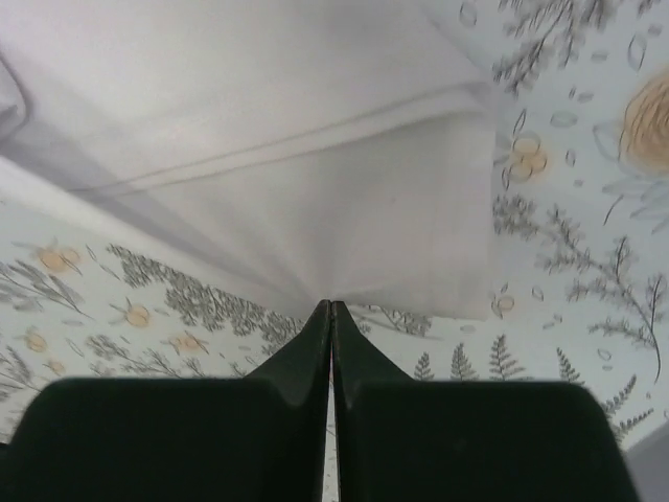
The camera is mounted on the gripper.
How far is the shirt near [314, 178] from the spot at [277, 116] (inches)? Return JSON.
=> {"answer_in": 1.1}
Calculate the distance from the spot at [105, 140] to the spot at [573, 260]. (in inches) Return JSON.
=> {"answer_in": 7.8}
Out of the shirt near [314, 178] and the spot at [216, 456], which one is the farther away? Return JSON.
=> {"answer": "shirt near [314, 178]"}
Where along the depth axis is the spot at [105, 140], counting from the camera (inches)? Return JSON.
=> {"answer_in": 6.4}
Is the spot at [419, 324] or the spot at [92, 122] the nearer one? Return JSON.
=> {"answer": "spot at [92, 122]"}
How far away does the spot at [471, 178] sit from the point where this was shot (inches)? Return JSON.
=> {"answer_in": 6.2}
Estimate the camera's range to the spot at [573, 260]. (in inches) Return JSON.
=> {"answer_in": 6.8}
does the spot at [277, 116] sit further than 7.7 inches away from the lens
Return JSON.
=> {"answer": false}
